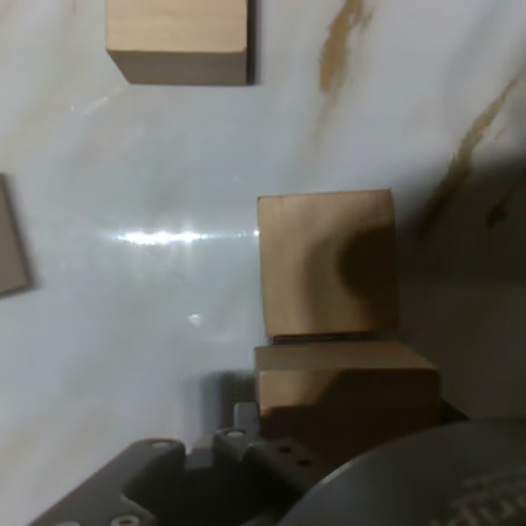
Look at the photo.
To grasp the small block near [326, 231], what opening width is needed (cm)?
The small block near [326, 231] has a width of 4.7 cm.
